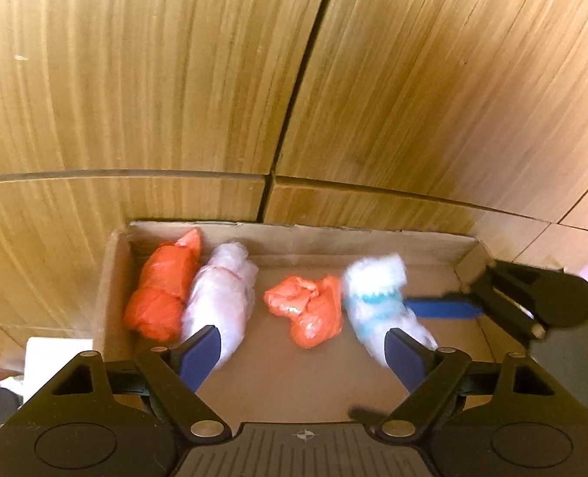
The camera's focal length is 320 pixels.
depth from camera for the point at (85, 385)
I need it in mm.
70 mm.

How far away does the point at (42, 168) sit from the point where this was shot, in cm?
17.5 cm.

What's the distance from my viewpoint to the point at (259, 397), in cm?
17.7 cm.

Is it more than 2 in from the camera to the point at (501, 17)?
Yes.

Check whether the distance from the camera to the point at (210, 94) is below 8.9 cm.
No.

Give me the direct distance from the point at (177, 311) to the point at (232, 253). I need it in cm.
4.9 cm.

